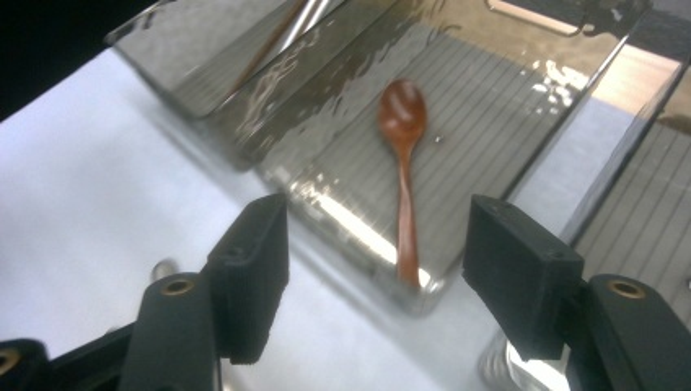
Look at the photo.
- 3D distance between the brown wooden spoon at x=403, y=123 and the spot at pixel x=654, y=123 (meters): 0.196
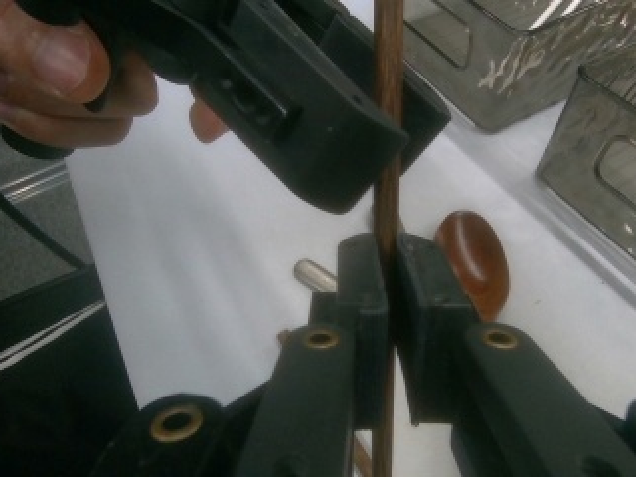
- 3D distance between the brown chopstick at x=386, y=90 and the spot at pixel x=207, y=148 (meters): 0.241
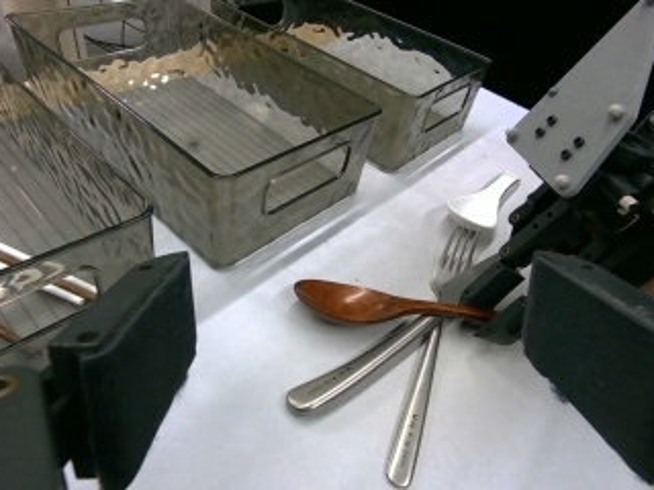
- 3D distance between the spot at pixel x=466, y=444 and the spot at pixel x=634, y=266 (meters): 0.123
